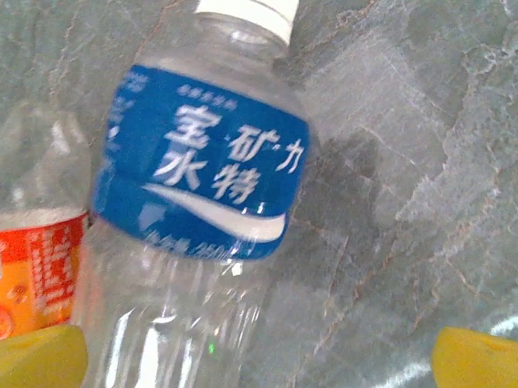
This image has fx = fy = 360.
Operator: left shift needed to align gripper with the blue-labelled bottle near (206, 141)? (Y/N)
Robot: Y
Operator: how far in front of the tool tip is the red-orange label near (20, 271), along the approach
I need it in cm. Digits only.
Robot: 3.5
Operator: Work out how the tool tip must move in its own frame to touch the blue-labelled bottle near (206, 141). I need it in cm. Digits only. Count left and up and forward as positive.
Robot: 1.4, 4.8, 2.2
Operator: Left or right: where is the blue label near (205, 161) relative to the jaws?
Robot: left
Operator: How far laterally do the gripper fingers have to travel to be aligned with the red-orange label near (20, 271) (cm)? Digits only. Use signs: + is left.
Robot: 8.5
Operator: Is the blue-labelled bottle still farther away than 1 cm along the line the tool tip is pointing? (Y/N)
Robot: Y
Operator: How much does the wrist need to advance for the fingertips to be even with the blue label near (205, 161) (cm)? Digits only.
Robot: 2.1
